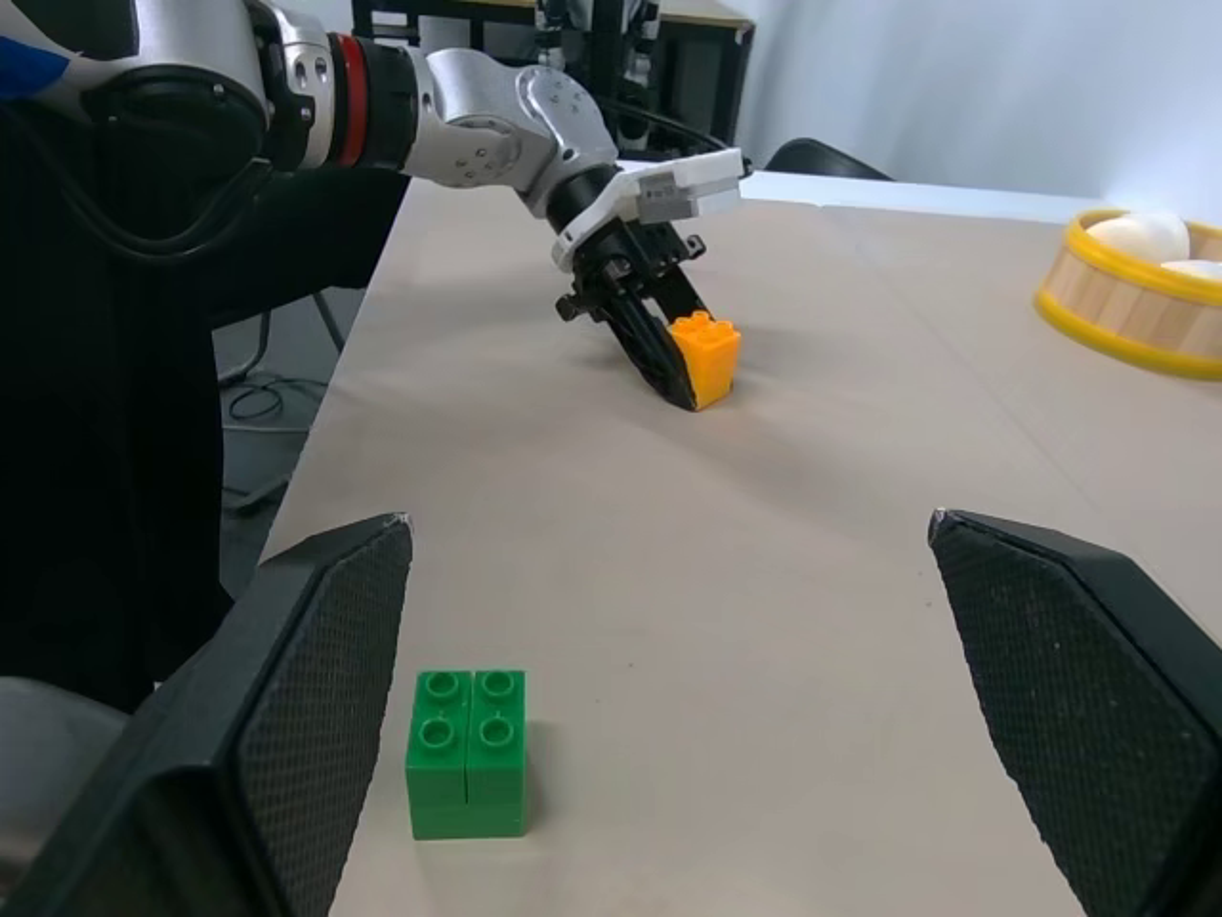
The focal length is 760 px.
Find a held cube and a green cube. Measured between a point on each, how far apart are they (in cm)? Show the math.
Held cube: at (707, 360), depth ~ 38.8 cm
Green cube: at (468, 749), depth ~ 18.9 cm
Offset across the image ~ 15.2 cm
Depth offset = 38.8 - 18.9 = 19.9 cm
Distance = sqrt(offset across the image**2 + depth offset**2) = sqrt(15.2**2 + 19.9**2) = 25.0 cm
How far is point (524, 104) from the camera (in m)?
0.397
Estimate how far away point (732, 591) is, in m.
0.299
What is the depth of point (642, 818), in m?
0.221
